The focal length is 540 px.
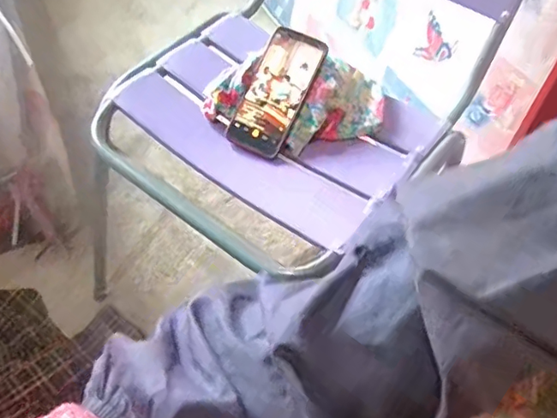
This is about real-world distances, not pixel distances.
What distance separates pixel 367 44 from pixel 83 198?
2.259 ft

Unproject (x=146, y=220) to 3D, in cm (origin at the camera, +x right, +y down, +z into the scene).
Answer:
(-27.9, 2.5, 113.7)

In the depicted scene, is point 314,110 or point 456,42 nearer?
point 314,110

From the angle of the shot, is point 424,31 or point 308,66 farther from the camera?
point 424,31

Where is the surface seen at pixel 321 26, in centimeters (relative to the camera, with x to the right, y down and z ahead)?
(10.6, -44.5, 130.7)

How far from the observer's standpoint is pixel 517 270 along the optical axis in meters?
0.189

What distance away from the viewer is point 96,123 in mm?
704

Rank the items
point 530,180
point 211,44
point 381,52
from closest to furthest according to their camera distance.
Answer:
point 530,180 → point 211,44 → point 381,52

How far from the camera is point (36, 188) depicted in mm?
928

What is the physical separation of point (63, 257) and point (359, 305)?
0.979 metres

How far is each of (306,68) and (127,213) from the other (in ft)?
1.948

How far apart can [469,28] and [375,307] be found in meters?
0.871

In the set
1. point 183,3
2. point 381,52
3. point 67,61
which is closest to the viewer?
point 381,52

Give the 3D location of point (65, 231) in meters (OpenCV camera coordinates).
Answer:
(-0.413, 0.044, 1.037)

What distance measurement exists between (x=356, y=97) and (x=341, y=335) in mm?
541

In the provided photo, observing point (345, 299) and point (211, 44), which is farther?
point (211, 44)

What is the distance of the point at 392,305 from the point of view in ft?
0.686

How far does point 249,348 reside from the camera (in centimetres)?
21.5

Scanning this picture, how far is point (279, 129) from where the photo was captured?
68.1 cm

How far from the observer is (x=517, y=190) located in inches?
7.62

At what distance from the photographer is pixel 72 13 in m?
1.717

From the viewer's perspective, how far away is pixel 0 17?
0.854 meters

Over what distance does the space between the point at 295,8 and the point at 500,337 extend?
1402 millimetres
